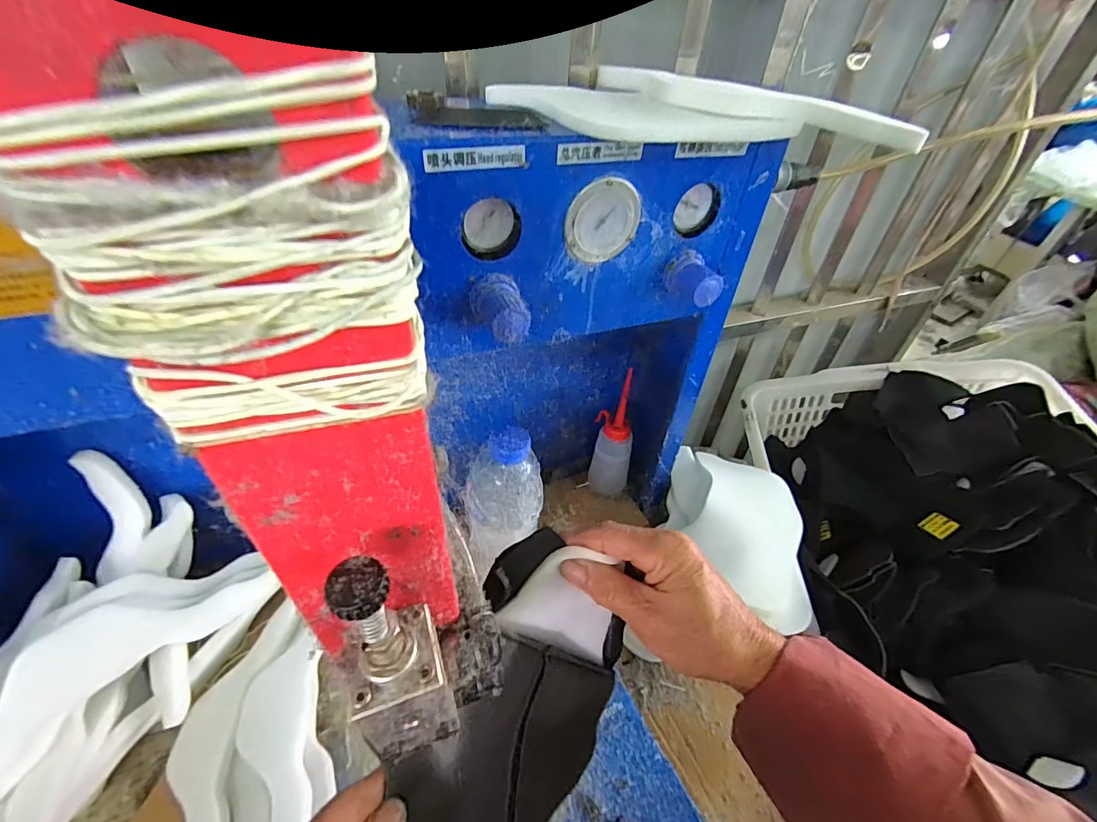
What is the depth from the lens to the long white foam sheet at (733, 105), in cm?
32.2
